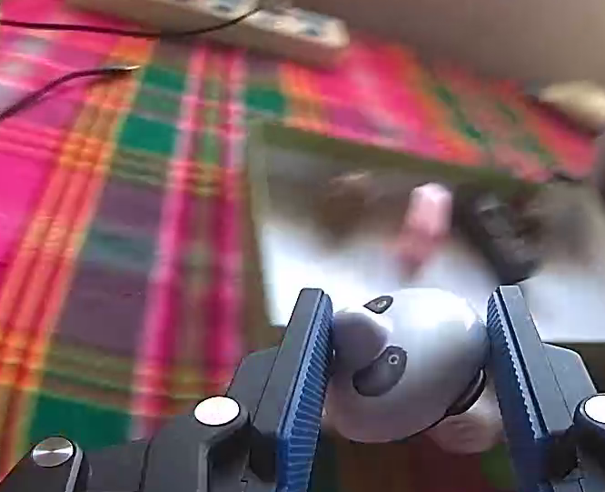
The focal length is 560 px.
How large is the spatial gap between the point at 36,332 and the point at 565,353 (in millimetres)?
186

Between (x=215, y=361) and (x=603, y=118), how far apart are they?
54.0cm

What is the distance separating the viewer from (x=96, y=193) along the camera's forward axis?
0.269 metres

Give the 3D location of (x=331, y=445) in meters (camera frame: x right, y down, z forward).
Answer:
(0.008, 0.076, 0.204)

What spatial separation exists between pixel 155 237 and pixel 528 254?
204 millimetres

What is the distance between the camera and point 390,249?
0.997ft

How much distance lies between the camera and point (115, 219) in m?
0.260

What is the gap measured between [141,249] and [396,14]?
0.522 metres

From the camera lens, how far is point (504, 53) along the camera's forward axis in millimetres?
672

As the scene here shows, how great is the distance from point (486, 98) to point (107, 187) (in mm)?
438

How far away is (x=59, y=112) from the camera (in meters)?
0.307

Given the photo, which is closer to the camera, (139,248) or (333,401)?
(333,401)

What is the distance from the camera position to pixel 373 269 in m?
0.287

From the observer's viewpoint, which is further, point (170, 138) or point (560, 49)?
point (560, 49)

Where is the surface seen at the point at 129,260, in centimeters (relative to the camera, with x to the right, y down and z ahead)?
(-7.8, 0.8, 24.4)

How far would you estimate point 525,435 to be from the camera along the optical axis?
7.8cm

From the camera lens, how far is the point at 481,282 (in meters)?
0.303

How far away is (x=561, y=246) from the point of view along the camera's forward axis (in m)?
0.361

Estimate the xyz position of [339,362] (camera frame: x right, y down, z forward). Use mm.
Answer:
(7, 25, 117)

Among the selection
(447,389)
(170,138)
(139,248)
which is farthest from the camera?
(170,138)

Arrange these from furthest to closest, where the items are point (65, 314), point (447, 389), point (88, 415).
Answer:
point (65, 314) > point (88, 415) > point (447, 389)

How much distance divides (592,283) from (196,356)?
0.260 m
